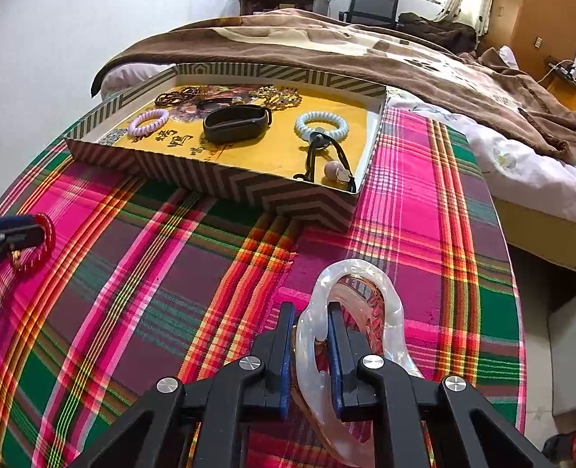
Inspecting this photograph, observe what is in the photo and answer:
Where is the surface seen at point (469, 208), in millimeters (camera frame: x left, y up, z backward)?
(-158, 24, -197)

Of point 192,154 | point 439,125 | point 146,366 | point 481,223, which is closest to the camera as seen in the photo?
point 146,366

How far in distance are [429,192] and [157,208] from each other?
0.223 metres

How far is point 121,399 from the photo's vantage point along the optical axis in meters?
0.101

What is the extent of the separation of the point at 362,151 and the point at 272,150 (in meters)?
0.084

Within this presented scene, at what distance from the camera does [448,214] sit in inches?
7.51

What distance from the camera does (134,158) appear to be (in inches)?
7.42

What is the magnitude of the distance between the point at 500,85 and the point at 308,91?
1.364 m

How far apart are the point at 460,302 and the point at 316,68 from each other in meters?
0.590

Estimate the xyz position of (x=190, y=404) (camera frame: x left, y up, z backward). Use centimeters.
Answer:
(2.9, -4.8, -6.1)

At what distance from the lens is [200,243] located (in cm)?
16.8

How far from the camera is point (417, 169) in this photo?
0.744 feet

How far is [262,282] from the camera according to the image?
15.1 cm

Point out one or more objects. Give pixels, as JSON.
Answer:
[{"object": "pale blue coil band", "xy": [322, 124]}, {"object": "bracelet", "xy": [36, 243]}, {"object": "pearly white bangle", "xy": [379, 286]}]

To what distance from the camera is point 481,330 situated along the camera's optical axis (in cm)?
12.7

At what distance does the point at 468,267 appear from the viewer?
0.518ft

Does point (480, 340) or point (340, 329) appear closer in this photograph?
point (340, 329)

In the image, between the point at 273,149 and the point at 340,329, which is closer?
the point at 340,329
